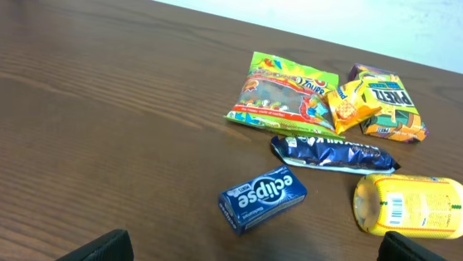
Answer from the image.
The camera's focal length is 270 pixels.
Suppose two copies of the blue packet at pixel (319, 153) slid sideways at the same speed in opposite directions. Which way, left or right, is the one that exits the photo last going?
Left.
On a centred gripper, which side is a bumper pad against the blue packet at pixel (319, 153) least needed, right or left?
Left.
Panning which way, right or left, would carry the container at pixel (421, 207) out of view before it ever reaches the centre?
Left.
